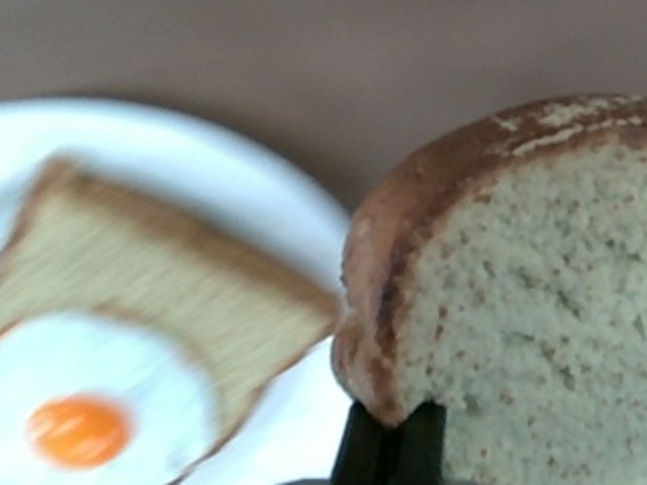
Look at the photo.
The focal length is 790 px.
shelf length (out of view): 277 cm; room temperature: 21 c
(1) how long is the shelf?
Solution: 277 cm
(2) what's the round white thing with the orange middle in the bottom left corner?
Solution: a fried egg
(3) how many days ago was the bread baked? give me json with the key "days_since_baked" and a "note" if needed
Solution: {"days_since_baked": null, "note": "can't tell that from a photo"}
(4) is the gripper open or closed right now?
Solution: it looks closed on the edge of a slice of bread.
(5) Range to the spot at 128,61 in cm? A rough figure will do.
Solution: 28 cm
